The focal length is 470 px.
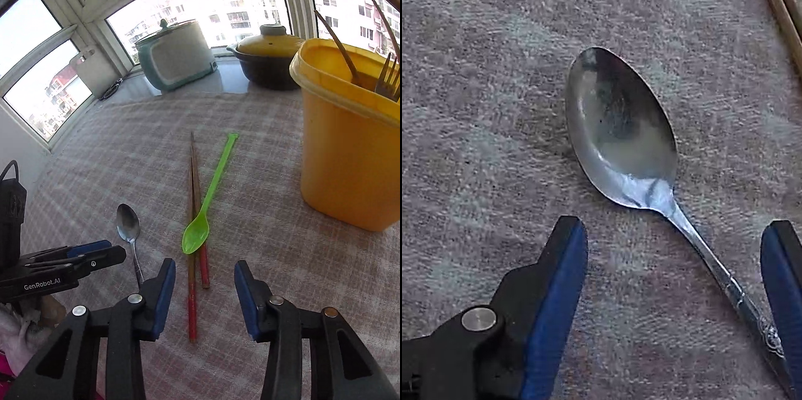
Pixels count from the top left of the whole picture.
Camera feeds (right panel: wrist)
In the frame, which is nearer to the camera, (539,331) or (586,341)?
(539,331)

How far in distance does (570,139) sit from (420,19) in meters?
0.061

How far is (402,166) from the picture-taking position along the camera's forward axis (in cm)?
12.5

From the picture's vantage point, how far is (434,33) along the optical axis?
0.132 meters

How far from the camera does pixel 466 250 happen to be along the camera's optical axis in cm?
12.7

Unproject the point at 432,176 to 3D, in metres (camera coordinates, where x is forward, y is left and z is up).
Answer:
(0.127, 0.048, 0.005)

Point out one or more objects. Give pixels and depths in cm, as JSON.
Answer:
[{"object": "metal spoon", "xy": [623, 127], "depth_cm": 13.6}]

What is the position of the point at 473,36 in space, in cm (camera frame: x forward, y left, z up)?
(13.6, 4.1, 4.9)

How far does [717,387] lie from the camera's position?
0.144 meters

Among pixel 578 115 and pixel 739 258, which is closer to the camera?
pixel 578 115

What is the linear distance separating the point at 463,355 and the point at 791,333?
6.2 centimetres

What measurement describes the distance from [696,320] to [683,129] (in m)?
0.064

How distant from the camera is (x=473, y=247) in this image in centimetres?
12.8

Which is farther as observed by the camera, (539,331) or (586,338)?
(586,338)

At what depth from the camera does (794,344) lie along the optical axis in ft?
0.277

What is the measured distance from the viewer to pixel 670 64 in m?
0.156

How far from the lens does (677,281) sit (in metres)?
0.145

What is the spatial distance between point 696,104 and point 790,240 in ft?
0.229
